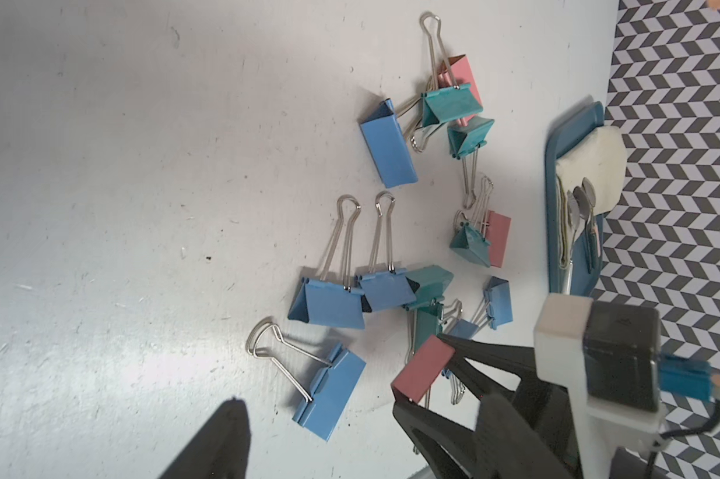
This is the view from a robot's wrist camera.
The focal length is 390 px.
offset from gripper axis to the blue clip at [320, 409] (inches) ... left by 0.6 and down by 5.8
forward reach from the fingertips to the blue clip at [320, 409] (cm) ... 10.2
